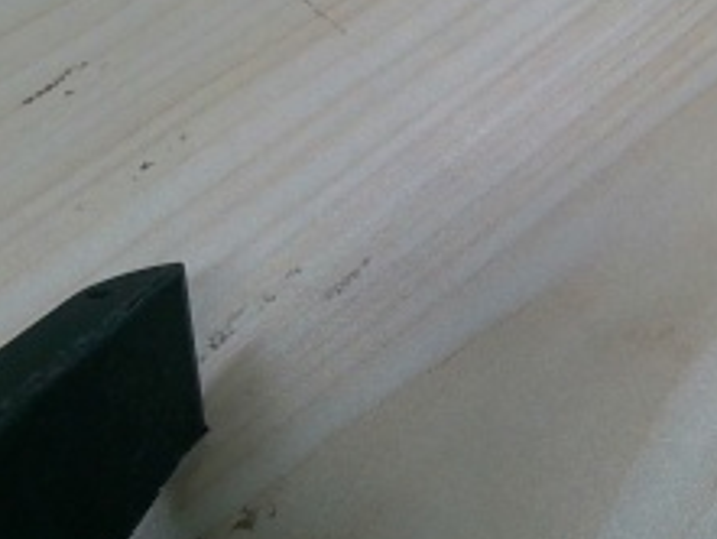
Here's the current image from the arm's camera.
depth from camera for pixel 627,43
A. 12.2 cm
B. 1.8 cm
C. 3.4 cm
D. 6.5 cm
A
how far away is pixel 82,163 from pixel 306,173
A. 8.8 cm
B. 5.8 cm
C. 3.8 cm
C
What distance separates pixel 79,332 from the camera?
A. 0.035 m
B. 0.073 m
B
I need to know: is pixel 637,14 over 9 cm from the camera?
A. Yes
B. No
A
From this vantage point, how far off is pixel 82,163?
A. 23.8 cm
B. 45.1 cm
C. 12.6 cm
C
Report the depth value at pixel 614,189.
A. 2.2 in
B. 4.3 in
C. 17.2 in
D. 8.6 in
B
